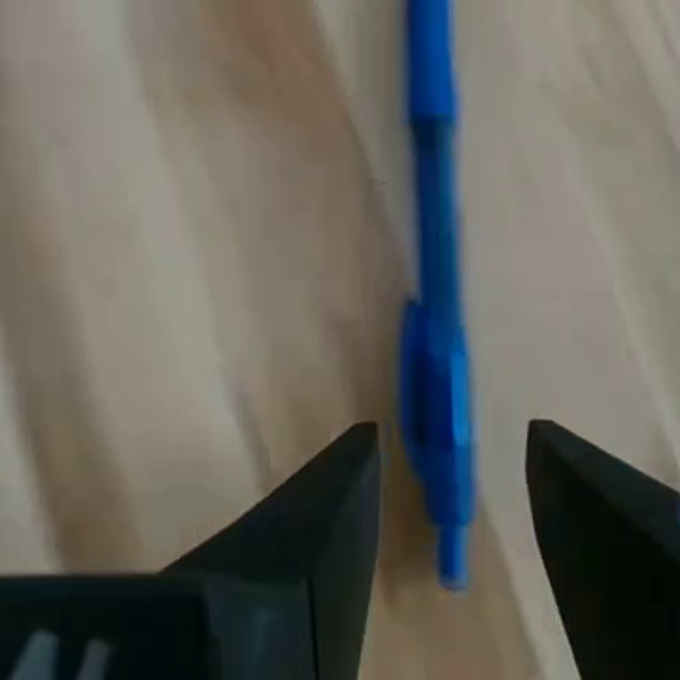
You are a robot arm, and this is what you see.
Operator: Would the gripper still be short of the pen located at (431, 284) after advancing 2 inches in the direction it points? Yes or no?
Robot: No.
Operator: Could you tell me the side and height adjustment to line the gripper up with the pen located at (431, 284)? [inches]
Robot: 0.2 inches left, 0.8 inches up.
